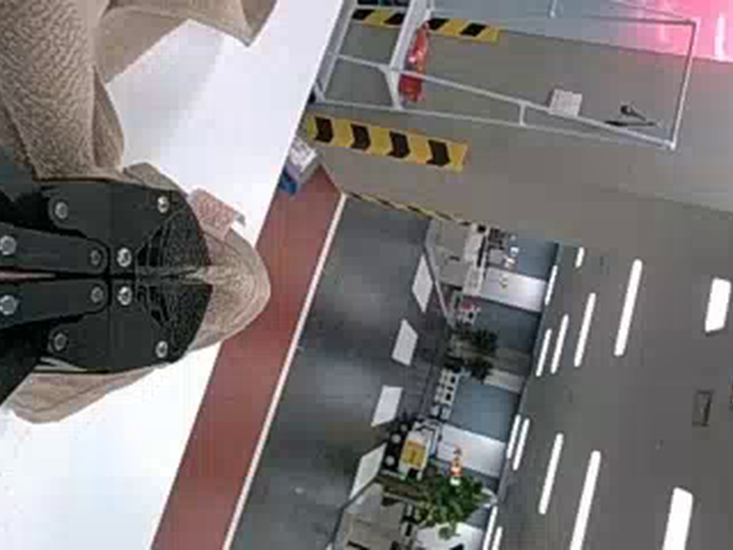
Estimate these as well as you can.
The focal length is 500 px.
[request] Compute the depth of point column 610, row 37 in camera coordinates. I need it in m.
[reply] 2.21 metres
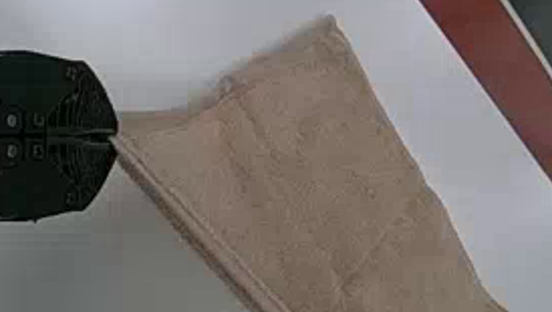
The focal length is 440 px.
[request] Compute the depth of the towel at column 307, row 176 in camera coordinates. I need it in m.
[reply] 0.35 metres
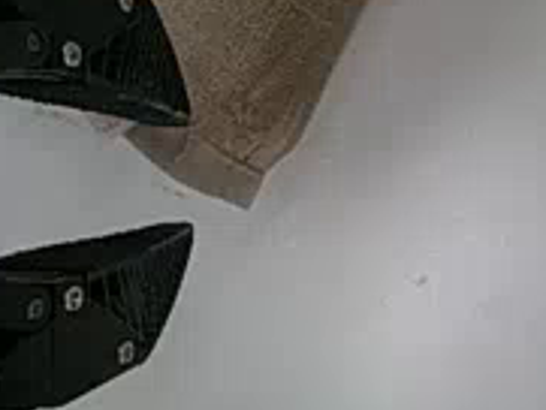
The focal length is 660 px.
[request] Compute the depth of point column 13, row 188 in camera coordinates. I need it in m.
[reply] 0.26 metres
